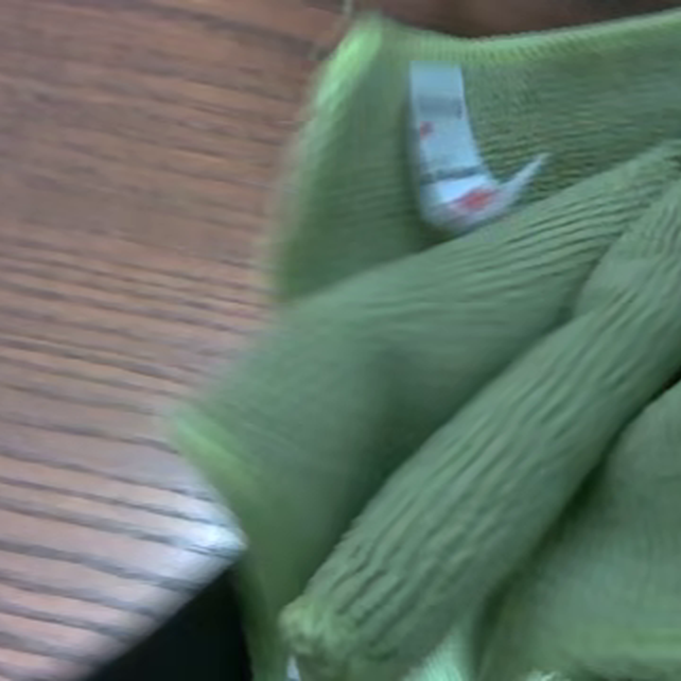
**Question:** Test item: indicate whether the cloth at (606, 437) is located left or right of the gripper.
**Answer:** Right.

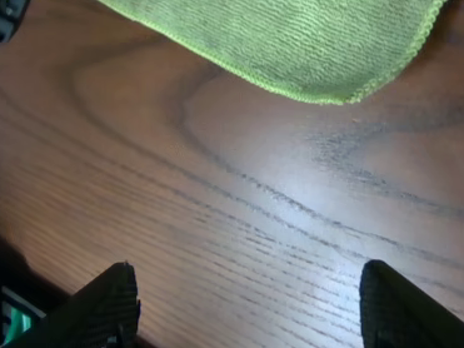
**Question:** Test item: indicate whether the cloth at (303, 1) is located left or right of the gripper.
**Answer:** Right.

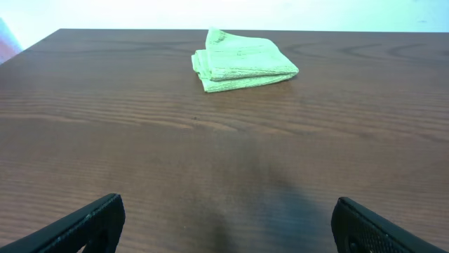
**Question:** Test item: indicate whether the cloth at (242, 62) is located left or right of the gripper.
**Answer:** Right.

